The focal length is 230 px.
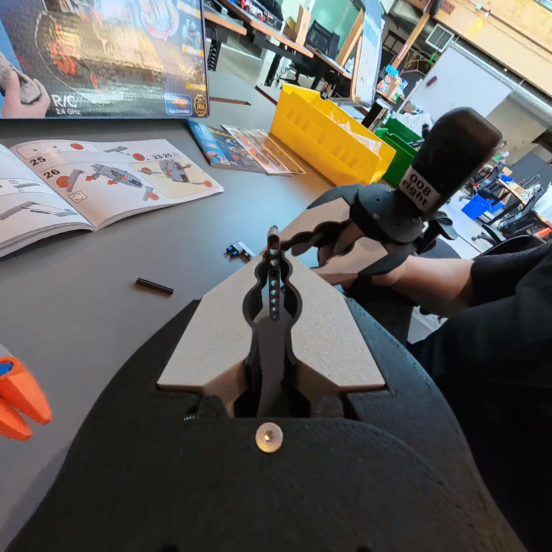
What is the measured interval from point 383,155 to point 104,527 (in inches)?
30.71

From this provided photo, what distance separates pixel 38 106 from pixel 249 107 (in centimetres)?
52.3

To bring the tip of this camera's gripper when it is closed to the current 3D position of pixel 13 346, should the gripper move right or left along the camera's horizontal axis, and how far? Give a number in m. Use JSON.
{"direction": "left", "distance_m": 0.165}

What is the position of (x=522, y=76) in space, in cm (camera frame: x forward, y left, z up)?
(453.0, -481.6, 390.5)

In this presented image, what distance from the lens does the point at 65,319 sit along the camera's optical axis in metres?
0.166

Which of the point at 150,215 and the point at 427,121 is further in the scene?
the point at 427,121

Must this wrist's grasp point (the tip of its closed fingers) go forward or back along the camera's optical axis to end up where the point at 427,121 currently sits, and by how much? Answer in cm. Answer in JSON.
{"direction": "forward", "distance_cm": 133.4}

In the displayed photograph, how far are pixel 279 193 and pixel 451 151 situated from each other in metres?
0.284

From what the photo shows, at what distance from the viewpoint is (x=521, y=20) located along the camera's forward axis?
424.2cm

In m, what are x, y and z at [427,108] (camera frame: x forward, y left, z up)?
(3.043, -1.993, 2.201)

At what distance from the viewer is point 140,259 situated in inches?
8.67

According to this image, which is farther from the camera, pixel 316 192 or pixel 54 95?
pixel 316 192

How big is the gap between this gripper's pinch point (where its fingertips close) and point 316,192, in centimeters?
38.7

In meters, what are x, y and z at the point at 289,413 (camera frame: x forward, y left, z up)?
(0.180, -0.010, -0.107)

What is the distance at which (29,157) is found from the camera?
22.7cm

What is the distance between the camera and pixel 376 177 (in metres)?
0.605

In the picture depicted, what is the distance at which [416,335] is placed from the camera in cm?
50.2

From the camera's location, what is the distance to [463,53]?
8.912 feet

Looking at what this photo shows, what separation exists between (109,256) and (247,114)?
0.558 metres

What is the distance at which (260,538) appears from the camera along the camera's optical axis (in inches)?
1.50

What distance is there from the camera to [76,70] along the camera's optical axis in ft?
0.823

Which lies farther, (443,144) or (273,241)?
(443,144)

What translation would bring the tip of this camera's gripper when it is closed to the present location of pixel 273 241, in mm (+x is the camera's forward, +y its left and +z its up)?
(-15, 1, 6)

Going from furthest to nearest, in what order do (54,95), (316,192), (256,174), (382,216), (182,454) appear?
(316,192) > (256,174) > (54,95) > (382,216) > (182,454)

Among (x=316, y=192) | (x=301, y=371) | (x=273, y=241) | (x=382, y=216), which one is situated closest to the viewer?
(x=301, y=371)

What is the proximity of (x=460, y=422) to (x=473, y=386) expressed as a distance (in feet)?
0.126

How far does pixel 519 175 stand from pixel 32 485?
728.6 centimetres
